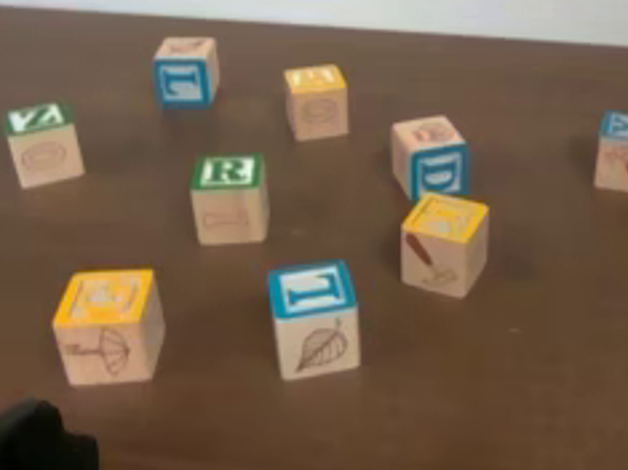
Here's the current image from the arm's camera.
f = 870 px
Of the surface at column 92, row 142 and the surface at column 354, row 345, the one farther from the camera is the surface at column 92, row 142.
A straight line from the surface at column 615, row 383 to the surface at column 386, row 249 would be 0.127 m long.
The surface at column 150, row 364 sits 0.355 m from the camera.
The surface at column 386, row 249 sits 0.409 m from the camera.
